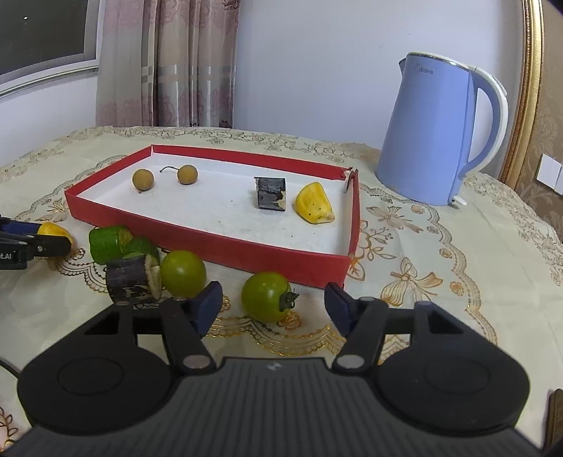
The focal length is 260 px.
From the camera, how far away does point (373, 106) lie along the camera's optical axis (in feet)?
3.053

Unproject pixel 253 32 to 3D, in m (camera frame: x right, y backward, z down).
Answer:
(-0.095, -1.059, -0.952)

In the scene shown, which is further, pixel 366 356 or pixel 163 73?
pixel 163 73

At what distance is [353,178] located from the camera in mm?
322

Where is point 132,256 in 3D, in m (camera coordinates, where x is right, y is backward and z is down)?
(-0.102, -0.170, 0.025)

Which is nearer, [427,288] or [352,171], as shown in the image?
[427,288]

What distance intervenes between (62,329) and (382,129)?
111.6 cm

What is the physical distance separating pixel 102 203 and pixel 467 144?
52.6 cm

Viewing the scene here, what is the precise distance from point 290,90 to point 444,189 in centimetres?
96.2

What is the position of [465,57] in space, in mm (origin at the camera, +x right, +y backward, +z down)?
(679, -594, -581)

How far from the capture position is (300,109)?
112.0 cm

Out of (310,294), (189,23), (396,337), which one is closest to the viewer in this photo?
(396,337)

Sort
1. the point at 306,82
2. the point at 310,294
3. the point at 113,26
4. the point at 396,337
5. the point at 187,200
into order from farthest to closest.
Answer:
the point at 306,82 → the point at 113,26 → the point at 187,200 → the point at 310,294 → the point at 396,337

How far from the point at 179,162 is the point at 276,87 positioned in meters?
0.944

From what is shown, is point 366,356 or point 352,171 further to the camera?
point 352,171

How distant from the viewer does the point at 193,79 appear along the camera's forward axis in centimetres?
96.1

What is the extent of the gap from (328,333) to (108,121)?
104.1 cm

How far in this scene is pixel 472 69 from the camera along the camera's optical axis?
0.815ft

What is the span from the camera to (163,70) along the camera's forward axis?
82.3 cm

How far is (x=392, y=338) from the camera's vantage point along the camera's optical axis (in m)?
0.157

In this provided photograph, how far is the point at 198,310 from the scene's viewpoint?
0.088m

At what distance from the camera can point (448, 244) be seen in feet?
0.874

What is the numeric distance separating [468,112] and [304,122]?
3.003 feet
